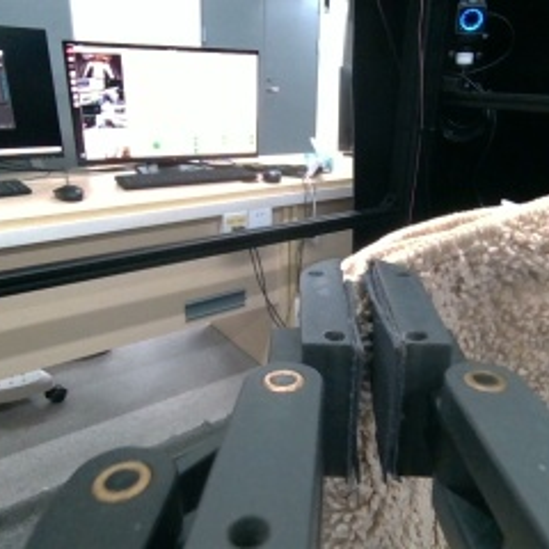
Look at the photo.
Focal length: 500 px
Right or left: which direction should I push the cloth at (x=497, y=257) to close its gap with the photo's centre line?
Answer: Left.
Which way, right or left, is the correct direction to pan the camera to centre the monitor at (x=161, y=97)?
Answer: Left.
